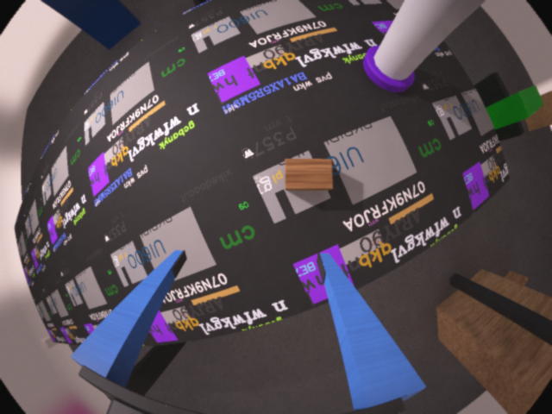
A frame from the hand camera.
What is the Euclidean distance from the gripper fingertips to the block in centimeters?
12.7 cm
What's the move from fingertips to the surface at <308, 110>, per gripper axis in centimeters?
right by 6.6 cm, up by 11.3 cm and forward by 18.1 cm
Find the offset of the surface at <224, 171> from the fingertip point, expressed in the gripper frame. Report lengths in centimeters.
left by 5.3 cm, up by 2.7 cm and forward by 16.2 cm
how much to nudge the hand left or right for the surface at <193, 313>
Report lengths in centimeters.
left by 12.0 cm
